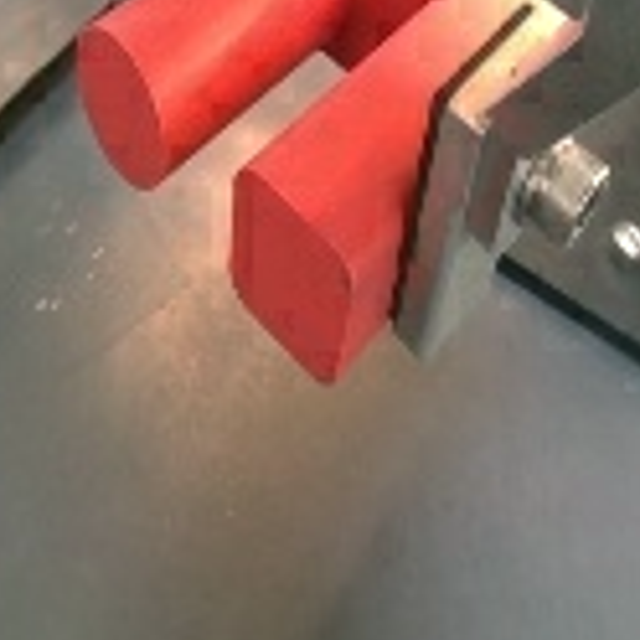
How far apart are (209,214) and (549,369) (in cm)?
11.4

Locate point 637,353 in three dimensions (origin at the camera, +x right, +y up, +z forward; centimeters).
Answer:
(9.5, -0.8, 25.4)

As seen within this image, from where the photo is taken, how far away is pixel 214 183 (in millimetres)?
277

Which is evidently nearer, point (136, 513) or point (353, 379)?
point (136, 513)

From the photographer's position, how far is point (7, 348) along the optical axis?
238mm

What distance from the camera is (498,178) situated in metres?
0.115

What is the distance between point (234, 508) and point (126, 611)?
0.036 m

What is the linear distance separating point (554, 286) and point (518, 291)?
12mm

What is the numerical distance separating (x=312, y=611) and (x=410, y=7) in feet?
0.376

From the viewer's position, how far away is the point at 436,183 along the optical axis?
12.1 cm

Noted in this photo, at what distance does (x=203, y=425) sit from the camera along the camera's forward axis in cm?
23.2

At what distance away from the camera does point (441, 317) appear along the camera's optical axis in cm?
13.4

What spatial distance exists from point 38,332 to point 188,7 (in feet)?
0.399

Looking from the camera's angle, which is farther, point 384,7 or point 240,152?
point 240,152

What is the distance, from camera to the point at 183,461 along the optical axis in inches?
8.88

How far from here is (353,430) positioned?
236mm

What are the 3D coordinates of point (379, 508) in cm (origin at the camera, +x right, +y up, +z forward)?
(1.6, -3.9, 22.5)

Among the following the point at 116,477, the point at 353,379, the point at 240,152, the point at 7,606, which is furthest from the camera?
the point at 240,152

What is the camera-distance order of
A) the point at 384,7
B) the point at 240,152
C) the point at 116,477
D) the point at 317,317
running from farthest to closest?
the point at 240,152
the point at 116,477
the point at 384,7
the point at 317,317

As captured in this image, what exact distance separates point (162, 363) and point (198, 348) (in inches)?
0.46

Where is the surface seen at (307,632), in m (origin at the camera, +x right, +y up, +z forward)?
(-0.004, -0.059, 0.206)

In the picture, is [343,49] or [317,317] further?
[343,49]

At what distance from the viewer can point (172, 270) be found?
257 millimetres
